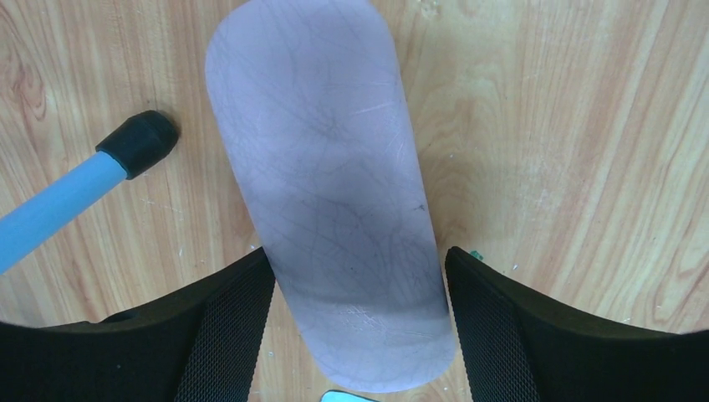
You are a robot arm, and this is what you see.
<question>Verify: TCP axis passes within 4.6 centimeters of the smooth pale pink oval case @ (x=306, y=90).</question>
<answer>no</answer>
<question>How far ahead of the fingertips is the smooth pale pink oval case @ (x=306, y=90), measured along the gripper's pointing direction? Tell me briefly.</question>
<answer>The smooth pale pink oval case @ (x=306, y=90): 1.0 centimeters.</answer>
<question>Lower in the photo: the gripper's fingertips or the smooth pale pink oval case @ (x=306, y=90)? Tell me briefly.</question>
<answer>The gripper's fingertips are lower in the photo.</answer>
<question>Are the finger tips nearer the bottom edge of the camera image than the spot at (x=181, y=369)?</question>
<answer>No.</answer>
